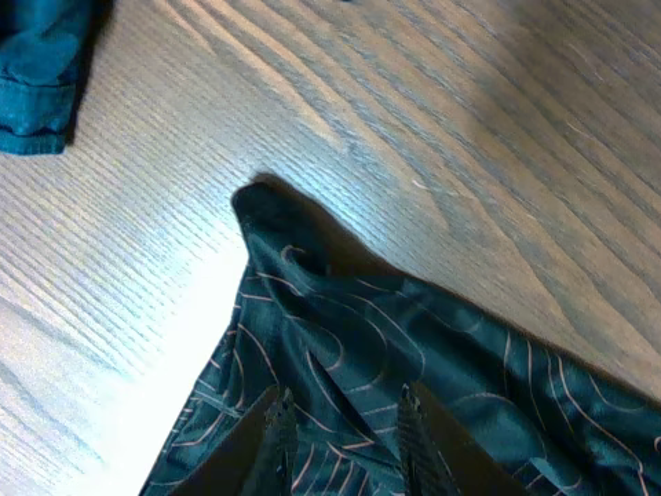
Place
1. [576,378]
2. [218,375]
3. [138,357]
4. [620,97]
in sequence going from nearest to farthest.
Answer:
[620,97] → [576,378] → [218,375] → [138,357]

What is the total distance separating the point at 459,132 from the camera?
0.196 meters

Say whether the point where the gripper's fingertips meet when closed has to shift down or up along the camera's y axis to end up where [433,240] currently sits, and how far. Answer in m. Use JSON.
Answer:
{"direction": "up", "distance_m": 0.037}

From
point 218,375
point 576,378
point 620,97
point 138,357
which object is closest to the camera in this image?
point 620,97

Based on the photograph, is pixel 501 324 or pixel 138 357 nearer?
pixel 501 324

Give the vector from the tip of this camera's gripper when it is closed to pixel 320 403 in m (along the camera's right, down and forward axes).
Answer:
(-0.008, 0.045, 0.133)

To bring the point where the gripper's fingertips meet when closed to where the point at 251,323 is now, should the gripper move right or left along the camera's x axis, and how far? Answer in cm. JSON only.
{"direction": "left", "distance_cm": 4.2}

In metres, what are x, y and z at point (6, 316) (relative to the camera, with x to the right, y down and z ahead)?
(-0.194, 0.041, 0.273)

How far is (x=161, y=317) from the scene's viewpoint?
0.253 m

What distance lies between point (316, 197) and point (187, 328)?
10.5 cm

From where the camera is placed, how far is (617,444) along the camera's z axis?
0.217 metres

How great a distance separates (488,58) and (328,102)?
0.071 m

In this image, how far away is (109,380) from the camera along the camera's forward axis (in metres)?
0.271

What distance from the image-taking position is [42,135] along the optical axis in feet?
0.716

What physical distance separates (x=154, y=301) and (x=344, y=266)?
109 millimetres

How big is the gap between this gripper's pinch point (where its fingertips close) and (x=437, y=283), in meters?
0.132

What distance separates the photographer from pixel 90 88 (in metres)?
0.225

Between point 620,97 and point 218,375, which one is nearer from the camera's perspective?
point 620,97

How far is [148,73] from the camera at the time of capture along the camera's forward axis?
21.7 cm

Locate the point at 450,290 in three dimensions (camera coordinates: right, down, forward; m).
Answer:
(0.059, 0.020, 0.216)

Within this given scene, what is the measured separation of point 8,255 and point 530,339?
0.289 metres

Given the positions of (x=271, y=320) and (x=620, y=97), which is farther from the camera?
(x=271, y=320)

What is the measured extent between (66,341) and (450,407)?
22.3cm

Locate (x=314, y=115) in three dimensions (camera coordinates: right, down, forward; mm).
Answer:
(-7, -61, 207)

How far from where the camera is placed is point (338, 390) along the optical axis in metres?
0.224

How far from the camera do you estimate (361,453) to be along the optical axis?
0.768 feet

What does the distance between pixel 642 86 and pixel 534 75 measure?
43mm
